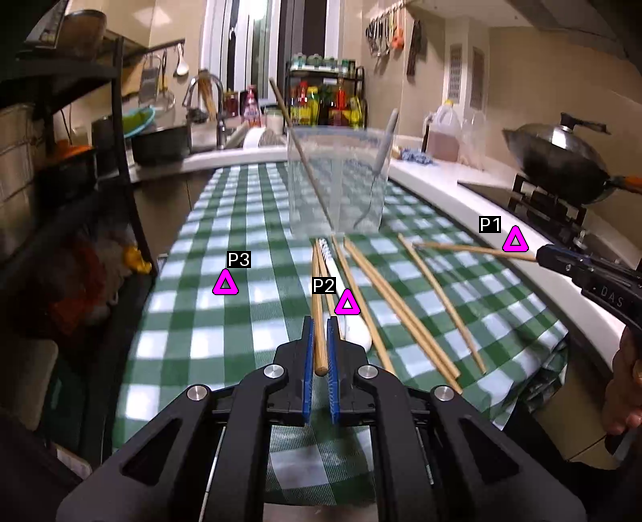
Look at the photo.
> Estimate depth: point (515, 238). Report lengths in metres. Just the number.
0.281
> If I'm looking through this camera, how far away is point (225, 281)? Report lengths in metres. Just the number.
0.265
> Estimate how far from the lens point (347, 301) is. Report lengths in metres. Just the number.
0.236
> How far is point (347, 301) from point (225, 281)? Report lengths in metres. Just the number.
0.139
